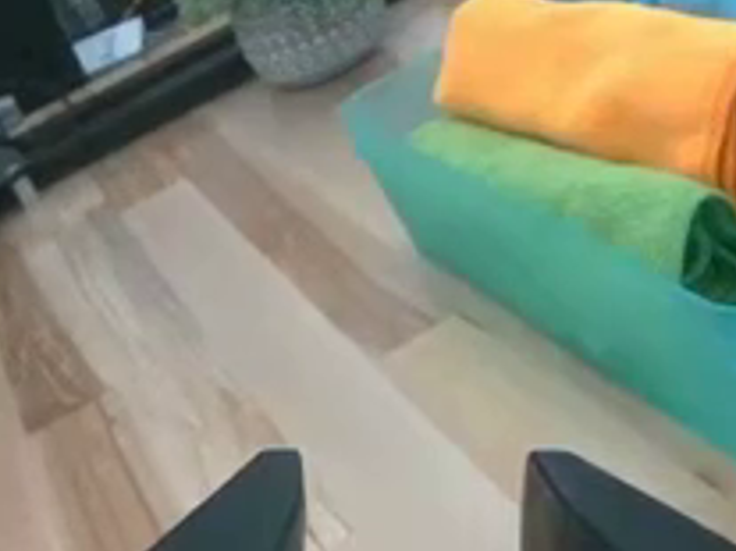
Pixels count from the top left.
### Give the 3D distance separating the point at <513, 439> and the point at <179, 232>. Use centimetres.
29.1

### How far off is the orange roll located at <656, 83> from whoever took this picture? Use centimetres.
38.2

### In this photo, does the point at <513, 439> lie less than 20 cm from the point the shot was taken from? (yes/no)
No.

